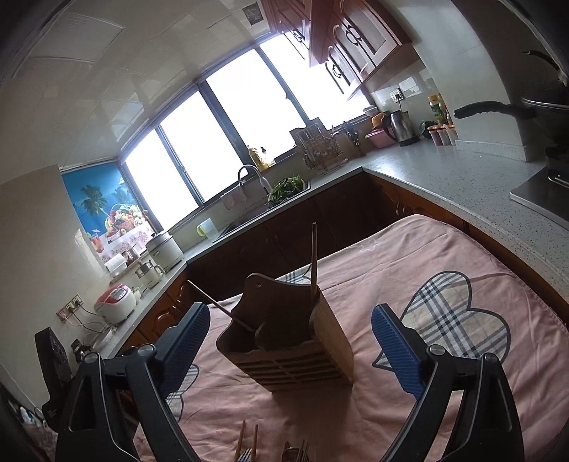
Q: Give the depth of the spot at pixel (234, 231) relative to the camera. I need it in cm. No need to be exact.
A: 146
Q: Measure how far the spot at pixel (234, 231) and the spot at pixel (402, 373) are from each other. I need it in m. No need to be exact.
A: 1.45
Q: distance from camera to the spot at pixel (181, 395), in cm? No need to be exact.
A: 36
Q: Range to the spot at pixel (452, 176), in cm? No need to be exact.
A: 47
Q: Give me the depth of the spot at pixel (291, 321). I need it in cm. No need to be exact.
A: 27
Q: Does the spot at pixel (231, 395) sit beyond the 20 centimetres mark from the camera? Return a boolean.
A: True
